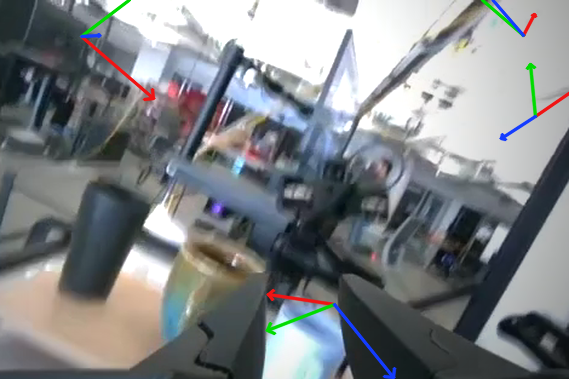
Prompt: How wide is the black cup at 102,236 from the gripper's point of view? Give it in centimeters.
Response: 7.0 cm

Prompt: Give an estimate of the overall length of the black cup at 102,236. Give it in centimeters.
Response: 14.2 cm

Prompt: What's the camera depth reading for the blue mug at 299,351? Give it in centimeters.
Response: 39.8 cm

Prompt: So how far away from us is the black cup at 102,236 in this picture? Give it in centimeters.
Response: 46.1 cm

